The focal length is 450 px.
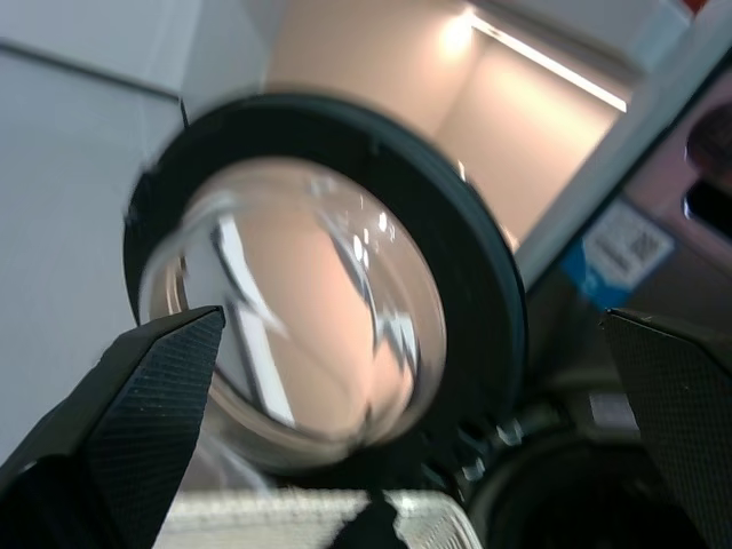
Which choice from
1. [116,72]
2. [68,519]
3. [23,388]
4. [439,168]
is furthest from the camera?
[116,72]

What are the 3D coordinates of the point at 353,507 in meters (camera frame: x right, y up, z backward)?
(-0.008, -0.190, -0.370)

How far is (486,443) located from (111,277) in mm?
780

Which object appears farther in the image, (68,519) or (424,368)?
(424,368)

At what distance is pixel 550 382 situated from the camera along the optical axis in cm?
38.4

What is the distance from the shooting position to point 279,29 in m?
0.889

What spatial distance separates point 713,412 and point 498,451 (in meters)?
0.345

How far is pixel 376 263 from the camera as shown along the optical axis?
1.140 ft

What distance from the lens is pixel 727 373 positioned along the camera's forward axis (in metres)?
0.072

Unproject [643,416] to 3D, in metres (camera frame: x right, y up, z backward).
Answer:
(0.060, -0.030, -0.095)

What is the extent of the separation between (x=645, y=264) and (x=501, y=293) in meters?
0.109

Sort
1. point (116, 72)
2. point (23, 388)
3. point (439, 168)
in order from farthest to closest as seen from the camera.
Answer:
point (116, 72)
point (23, 388)
point (439, 168)

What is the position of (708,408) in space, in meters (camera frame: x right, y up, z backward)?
(0.059, -0.022, -0.076)

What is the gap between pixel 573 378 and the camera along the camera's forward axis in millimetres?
369

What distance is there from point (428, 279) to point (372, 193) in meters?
0.077

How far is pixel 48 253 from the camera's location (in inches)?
32.64

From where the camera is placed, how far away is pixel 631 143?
1.066 feet

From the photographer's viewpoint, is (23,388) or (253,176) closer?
(253,176)

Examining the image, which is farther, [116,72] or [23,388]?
[116,72]

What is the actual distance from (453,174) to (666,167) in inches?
6.11

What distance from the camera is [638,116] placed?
0.318 meters

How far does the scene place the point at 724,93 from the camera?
29.7cm

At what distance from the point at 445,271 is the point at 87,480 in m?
0.292
